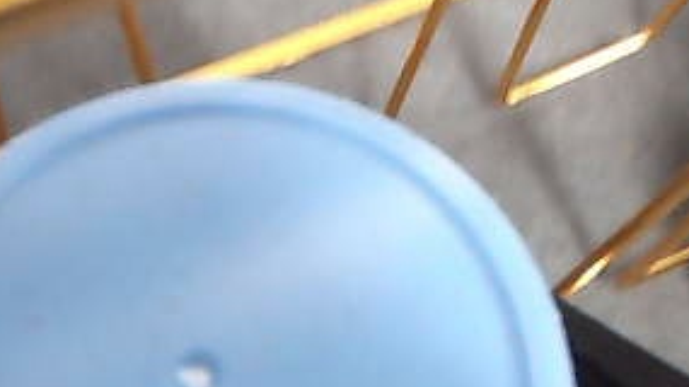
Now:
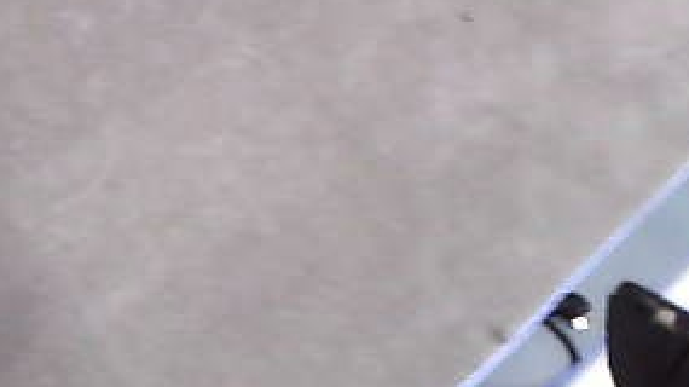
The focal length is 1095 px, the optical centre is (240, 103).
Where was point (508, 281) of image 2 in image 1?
out of view
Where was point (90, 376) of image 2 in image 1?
out of view
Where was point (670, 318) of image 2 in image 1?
on the gripper
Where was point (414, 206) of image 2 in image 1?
out of view
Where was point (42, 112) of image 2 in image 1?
out of view
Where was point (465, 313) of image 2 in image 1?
out of view
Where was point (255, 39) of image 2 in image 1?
out of view
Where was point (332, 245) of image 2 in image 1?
out of view
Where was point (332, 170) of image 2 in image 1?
out of view
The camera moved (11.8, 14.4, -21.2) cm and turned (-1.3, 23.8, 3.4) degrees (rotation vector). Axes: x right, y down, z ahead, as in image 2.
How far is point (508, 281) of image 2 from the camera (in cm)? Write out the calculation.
Same point in image 1: out of view, so can't triangulate
Depth by eye ≈ 48.4 cm
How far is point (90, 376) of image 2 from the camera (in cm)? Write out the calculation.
Same point in image 1: out of view, so can't triangulate
Depth by eye ≈ 40.5 cm
